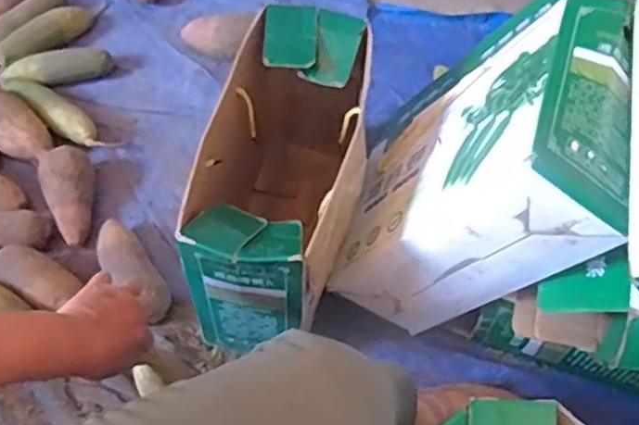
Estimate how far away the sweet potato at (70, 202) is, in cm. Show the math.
Edge pixels: (58, 146), (84, 244)
Physical span ≈ 14.7 cm
Span in pixels = √((84 - 58)² + (244 - 146)²) = 101 px
Focal length ≈ 660 px
Depth = focal length × physical span / span in pixels = 660 × 14.7 / 101 = 96.1 cm
